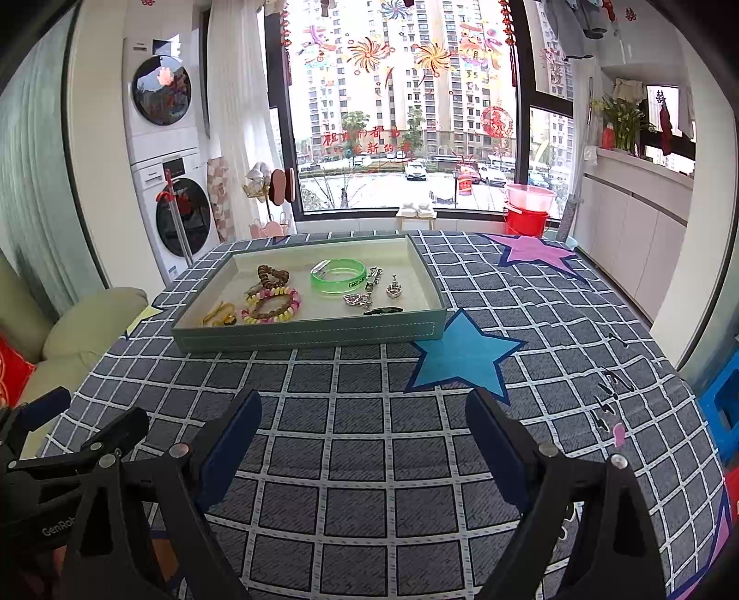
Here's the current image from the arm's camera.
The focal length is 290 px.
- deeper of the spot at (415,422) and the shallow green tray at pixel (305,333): The shallow green tray at pixel (305,333)
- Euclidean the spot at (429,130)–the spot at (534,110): 3 ft
